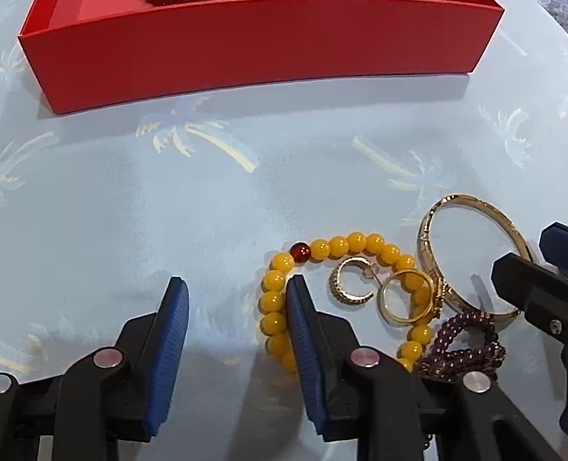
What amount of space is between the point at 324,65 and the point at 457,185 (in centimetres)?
8.5

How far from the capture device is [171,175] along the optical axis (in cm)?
14.4

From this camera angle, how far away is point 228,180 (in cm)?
14.6

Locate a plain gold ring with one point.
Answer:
(405, 296)

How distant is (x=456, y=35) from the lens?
0.546 ft

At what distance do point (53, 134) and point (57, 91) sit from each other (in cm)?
2.1

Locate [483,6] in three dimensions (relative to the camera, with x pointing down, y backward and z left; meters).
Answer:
(-0.111, -0.151, -0.109)

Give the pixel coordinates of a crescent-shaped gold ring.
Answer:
(351, 278)

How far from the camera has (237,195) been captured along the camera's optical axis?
144mm

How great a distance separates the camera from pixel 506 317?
0.136 meters

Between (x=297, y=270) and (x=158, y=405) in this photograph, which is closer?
(x=158, y=405)

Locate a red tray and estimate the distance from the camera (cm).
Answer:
(254, 60), 15.5 cm

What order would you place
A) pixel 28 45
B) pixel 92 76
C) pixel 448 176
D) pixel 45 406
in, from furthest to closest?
pixel 448 176, pixel 92 76, pixel 28 45, pixel 45 406

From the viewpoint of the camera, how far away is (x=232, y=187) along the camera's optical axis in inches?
5.72

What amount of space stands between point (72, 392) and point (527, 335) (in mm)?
164

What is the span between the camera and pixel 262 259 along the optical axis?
135 mm

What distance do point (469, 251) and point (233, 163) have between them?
106mm

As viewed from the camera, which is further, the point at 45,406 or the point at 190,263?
the point at 190,263

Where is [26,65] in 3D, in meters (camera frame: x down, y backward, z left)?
(-0.092, -0.163, 0.145)

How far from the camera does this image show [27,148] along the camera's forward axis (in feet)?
0.460
